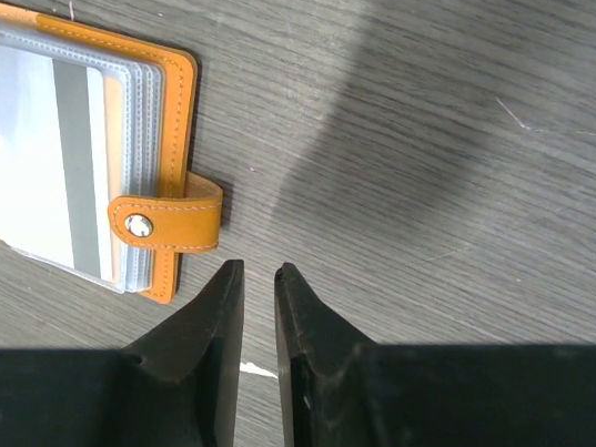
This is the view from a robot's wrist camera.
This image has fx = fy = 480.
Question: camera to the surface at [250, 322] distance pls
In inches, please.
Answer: Estimated at 7.7 inches.

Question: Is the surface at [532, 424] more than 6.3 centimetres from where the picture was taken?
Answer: No.

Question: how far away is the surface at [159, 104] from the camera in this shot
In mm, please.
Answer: About 151 millimetres from the camera.

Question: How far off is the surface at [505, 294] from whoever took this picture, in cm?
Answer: Around 16.0 centimetres.

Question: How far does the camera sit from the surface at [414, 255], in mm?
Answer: 161 millimetres.

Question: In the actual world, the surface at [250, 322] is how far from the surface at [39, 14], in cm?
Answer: 13.5 centimetres

